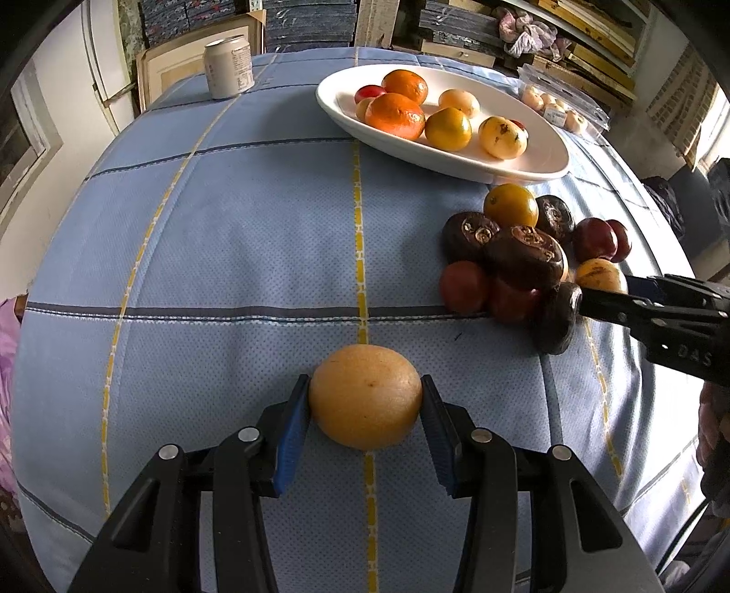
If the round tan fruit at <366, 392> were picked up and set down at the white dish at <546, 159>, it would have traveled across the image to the right.
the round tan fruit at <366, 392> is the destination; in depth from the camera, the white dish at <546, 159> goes closer
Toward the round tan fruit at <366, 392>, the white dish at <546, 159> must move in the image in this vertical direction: down.
